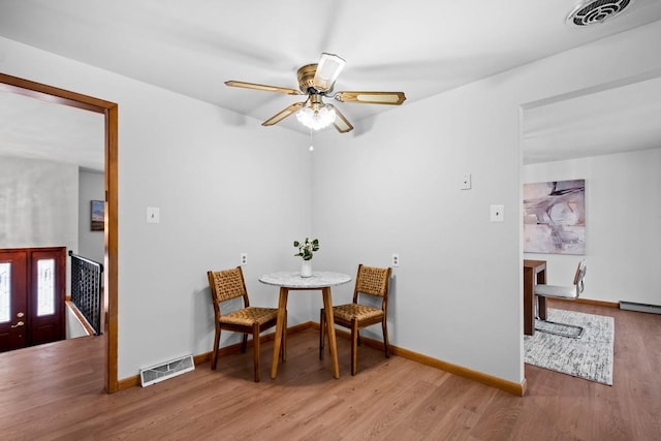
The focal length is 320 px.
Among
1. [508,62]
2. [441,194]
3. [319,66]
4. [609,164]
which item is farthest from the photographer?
[609,164]

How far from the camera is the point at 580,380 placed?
246cm

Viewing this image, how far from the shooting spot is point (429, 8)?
1644 millimetres

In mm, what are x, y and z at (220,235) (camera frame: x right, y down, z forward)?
(-1036, 146, 2988)

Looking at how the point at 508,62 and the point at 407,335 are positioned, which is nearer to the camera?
the point at 508,62

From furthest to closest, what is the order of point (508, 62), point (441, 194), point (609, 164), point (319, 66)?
point (609, 164), point (441, 194), point (508, 62), point (319, 66)

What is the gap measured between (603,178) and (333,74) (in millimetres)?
5151

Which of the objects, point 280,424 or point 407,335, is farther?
point 407,335

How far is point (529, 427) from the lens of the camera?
191 centimetres

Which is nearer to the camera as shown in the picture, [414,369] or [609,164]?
[414,369]

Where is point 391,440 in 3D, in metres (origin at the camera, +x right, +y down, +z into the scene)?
(0.35, 1.25, 1.81)

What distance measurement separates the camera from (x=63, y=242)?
17.3 feet

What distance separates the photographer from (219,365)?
9.10 ft

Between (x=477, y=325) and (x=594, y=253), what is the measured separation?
12.7ft

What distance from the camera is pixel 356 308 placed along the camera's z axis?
9.50ft

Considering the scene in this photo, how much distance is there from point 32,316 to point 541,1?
7424 mm

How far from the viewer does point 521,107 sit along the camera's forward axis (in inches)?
90.0

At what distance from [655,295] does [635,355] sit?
2.33 metres

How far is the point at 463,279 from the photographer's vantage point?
8.39 feet

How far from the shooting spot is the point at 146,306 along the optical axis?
8.15 ft

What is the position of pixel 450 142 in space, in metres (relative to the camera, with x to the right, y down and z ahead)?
(1.00, -0.65, 2.64)

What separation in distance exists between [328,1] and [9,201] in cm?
589

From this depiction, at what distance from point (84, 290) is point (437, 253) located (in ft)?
16.1
